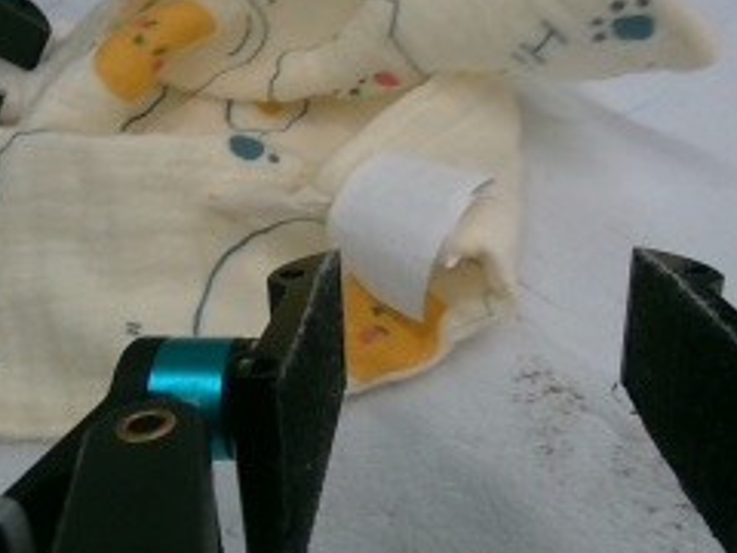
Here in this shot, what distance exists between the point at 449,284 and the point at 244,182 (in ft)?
0.190

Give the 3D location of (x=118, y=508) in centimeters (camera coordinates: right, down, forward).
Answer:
(-2.0, 1.9, 5.6)

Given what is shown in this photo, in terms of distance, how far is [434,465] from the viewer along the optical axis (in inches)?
5.76

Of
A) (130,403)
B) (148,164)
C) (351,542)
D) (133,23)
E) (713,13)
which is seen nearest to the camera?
(130,403)

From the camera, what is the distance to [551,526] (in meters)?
0.136

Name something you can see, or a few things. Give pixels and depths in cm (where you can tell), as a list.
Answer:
- cloth (75, 293): 16.9 cm
- curled white label (406, 225)

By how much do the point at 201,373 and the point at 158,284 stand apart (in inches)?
3.95

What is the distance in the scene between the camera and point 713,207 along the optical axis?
0.189 metres

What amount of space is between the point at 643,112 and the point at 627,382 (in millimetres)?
142

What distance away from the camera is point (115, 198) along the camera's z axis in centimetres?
17.0

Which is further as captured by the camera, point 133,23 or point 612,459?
point 133,23

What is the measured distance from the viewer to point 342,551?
136mm

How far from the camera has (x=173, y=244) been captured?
6.79 inches

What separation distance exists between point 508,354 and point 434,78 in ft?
0.267

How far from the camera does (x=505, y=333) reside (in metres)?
0.166

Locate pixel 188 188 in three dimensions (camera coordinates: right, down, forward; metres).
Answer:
(-0.045, -0.022, 0.171)

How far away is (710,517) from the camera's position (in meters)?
0.078

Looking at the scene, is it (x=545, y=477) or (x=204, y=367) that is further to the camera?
(x=545, y=477)
